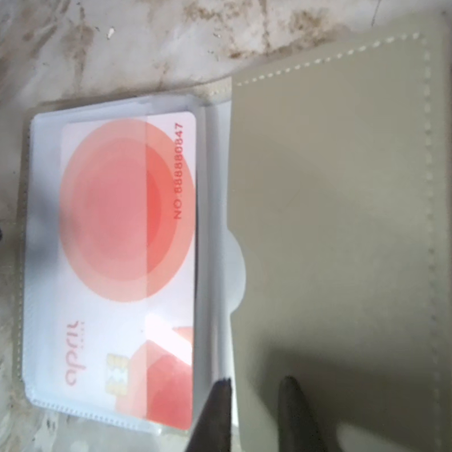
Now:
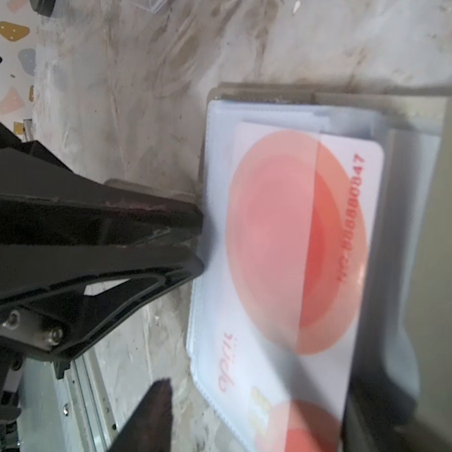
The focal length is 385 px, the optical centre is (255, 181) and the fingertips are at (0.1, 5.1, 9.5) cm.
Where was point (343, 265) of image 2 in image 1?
[177, 206]
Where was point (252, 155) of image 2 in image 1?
[84, 149]
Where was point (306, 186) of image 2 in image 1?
[139, 158]
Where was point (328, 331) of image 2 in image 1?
[172, 262]
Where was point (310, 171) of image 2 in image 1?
[141, 145]
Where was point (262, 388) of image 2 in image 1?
[117, 350]
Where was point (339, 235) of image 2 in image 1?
[171, 184]
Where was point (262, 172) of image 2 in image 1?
[95, 160]
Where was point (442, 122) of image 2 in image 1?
[231, 90]
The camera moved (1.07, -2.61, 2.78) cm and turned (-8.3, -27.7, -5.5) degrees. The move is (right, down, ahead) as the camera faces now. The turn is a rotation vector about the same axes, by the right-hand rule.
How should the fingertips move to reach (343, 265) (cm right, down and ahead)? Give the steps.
In image 1: (177, 206)
Lens distortion: small
Without the rotation = (177, 206) rotated by (8.3, 27.7, 5.5) degrees = (368, 151)
Parallax in y = 151 - 265 = -114 px
Pixels from centre = 151 - 181 = -30 px
Depth = (focal length × move down - pixels from centre × move ahead) / parallax = (385 × (-2.61) - (-30) × 2.78) / (-114) = (-1004.85 - (-83.4)) / (-114) = -921.45 / (-114) = 8.1 cm
Right of the camera ≈ 1.8 cm
Down from the camera ≈ 1.6 cm
From the fingertips = (right, down, depth) - fingertips = (1.8, 1.6, 8.1) - (0.1, 5.1, 9.5) = (1.7, -3.5, -1.4) cm
Between the fingers? no
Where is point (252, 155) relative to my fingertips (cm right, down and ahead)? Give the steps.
In image 1: (84, 149)
Lens distortion: small
Without the rotation = (84, 149) rotated by (8.3, 27.7, 5.5) degrees = (285, 89)
Parallax in y = 89 - 155 = -66 px
Pixels from centre = 89 - 181 = -92 px
Depth = (focal length × move down - pixels from centre × move ahead) / parallax = (385 × (-2.61) - (-92) × 2.78) / (-66) = (-1004.85 - (-255.76)) / (-66) = -749.09 / (-66) = 11.3 cm
Right of the camera = (x - centre x) × depth / focal length = (252 - 255) × 11.3 / 385 = -0.1 cm
Down from the camera = (y - centre y) × depth / focal length = (155 - 181) × 11.3 / 385 = -0.8 cm
From the fingertips = (right, down, depth) - fingertips = (-0.1, -0.8, 11.3) - (0.1, 5.1, 9.5) = (-0.2, -5.9, 1.8) cm
Between the fingers? no
